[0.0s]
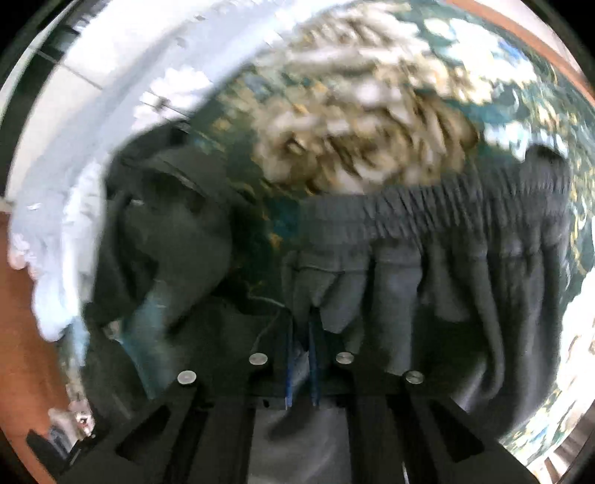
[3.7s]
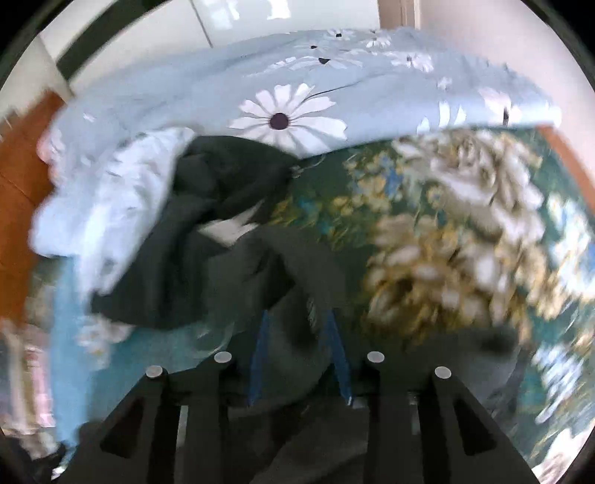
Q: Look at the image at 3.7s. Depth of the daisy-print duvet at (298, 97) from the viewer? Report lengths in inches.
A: 12.3
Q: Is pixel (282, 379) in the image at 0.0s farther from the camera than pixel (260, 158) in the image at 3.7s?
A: No
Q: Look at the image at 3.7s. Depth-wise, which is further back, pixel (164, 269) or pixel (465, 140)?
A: pixel (465, 140)
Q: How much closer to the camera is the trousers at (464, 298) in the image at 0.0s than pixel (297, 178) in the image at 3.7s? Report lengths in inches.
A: 6.7
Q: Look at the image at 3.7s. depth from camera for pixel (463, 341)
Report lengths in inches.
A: 6.6
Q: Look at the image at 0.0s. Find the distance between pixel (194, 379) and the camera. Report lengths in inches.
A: 2.6
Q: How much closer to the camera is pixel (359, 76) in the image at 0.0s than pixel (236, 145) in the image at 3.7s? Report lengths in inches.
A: 3.5
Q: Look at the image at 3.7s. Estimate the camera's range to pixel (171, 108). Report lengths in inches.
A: 18.6
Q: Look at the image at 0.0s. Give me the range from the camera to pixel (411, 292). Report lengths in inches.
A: 5.6
